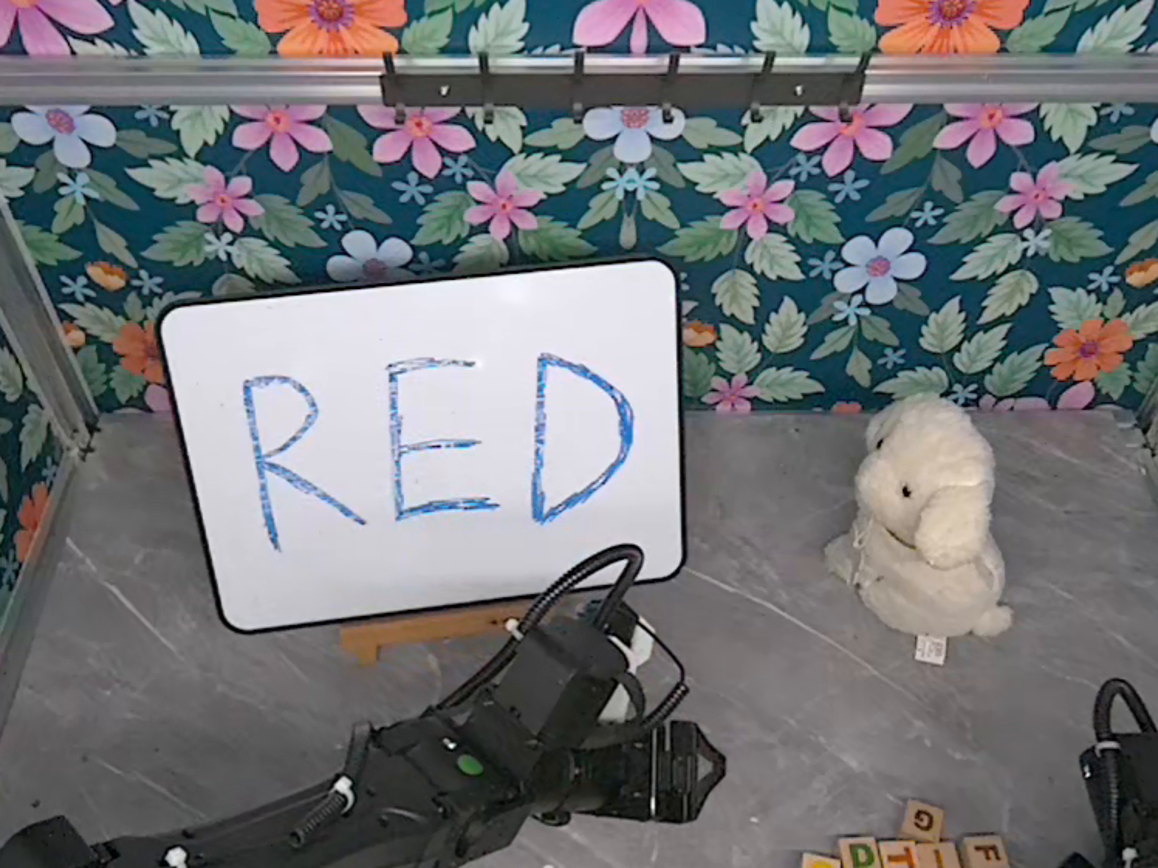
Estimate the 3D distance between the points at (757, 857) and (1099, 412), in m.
0.681
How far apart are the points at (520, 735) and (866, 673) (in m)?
0.477
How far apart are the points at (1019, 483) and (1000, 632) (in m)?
0.226
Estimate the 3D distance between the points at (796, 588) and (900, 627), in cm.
10.4
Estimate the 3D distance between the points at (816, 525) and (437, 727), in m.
0.599
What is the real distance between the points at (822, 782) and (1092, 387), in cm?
59.1
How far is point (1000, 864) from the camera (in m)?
0.889
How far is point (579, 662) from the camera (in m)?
0.655
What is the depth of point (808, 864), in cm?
88.9
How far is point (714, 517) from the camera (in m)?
1.145
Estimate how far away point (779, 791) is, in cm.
96.0
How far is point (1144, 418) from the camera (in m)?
1.256
